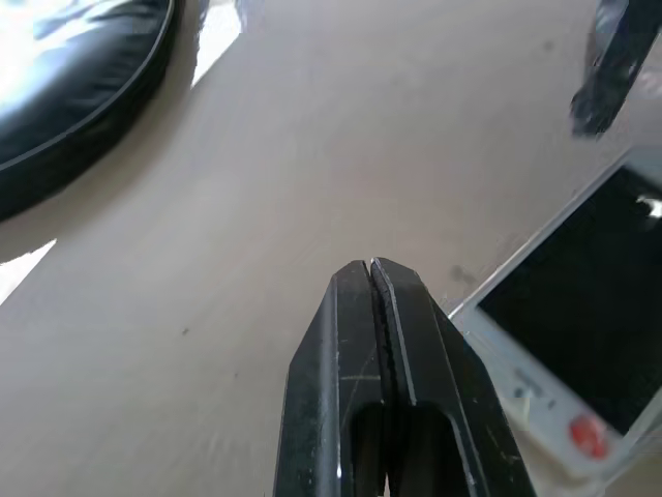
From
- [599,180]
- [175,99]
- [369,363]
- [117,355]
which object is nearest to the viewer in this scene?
[369,363]

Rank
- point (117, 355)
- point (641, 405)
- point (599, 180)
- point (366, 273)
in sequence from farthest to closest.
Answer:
1. point (599, 180)
2. point (117, 355)
3. point (641, 405)
4. point (366, 273)

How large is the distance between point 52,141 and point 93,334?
102 millimetres

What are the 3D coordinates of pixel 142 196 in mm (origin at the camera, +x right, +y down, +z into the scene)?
(-91, -25, 196)

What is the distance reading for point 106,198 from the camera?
19.7 cm

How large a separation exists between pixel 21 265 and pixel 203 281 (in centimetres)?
8.4

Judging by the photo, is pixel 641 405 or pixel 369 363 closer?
pixel 369 363

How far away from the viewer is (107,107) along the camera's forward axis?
206mm

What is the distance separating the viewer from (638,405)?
4.70 inches

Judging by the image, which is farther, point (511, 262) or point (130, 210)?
point (130, 210)

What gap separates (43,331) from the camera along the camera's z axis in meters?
0.15

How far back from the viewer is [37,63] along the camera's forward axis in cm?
21.9

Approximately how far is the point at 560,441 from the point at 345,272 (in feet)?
0.28

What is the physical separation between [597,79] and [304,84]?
161 millimetres

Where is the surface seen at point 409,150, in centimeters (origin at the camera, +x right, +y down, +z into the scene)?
(3.8, -4.8, 20.1)

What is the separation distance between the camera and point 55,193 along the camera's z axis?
0.20 m

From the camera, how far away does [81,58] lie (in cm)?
22.0

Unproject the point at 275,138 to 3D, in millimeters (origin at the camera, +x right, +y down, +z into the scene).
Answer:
(-29, -58, 216)

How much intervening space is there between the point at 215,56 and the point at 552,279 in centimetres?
24.5

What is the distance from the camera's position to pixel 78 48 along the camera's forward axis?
0.741ft

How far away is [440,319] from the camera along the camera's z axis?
2.78 inches

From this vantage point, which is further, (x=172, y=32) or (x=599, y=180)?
(x=172, y=32)

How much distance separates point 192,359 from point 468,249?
0.364 feet
